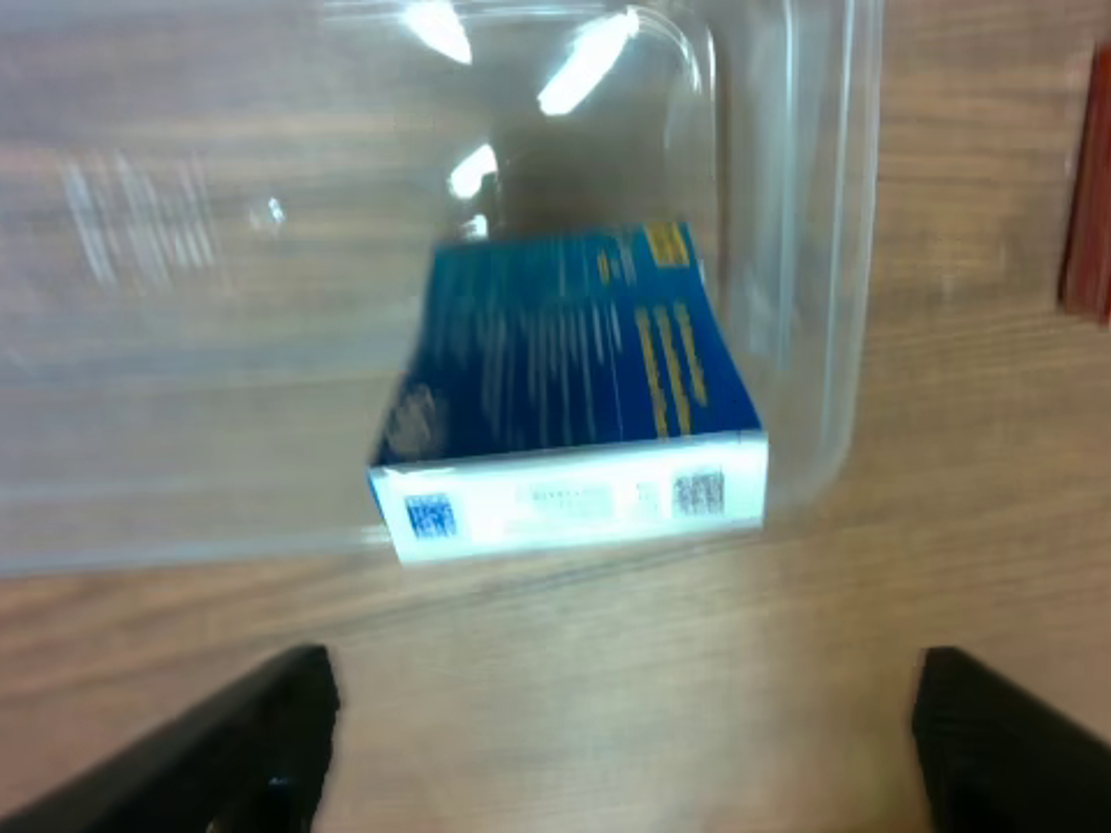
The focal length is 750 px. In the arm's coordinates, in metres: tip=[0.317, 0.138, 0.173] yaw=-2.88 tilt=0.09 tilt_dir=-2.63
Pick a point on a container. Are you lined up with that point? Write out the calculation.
Container: pixel (186, 172)
Spot straight below the gripper: (587, 462)
Error right in the picture: about -0.121 m
Error up in the picture: about 0.046 m
Picture right, in the arm's axes = (cos(yaw), sin(yaw)) = (cos(-2.88), sin(-2.88)) = (-0.966, -0.259)
Picture up, in the arm's axes = (-sin(yaw), cos(yaw)) = (0.259, -0.966)
Move = error right * picture right + error up * picture up = -0.121 * (-0.966, -0.259) + 0.046 * (0.259, -0.966) = (0.129, -0.013) m
Goal = tip + move = (0.317, 0.138) + (0.129, -0.013) = (0.446, 0.125) m
Length of the move = sqrt(0.129^2 + (-0.013)^2) = 0.130 m
Lined up (within 0.02 m)? 0.130 >= 0.02, so no
